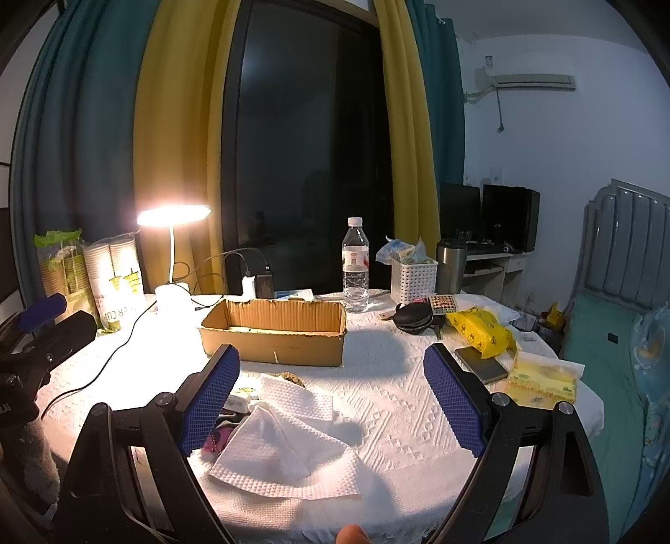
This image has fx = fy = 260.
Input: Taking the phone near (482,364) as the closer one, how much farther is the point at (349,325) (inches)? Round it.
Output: 7
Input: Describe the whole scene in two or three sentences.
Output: A table with a white cover holds a lit lamp, a cardboard box, a water bottle, a crumpled white cloth and various packets. Behind it, teal and yellow curtains frame a dark window. To the right are a bed with a metal headboard, dark screens and an air conditioner high on a white wall.
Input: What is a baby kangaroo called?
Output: A joey
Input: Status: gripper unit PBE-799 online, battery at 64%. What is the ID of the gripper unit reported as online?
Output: PBE-799
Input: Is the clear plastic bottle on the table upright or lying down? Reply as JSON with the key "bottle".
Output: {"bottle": "upright"}
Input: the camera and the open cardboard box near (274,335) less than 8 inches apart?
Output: Nope
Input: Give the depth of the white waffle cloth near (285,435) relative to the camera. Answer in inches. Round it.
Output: 10
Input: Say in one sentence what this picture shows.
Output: A cluttered table with a white cover stands by a dark window, lit by a small lamp, with gripper jaws reaching in from the bottom of the view.
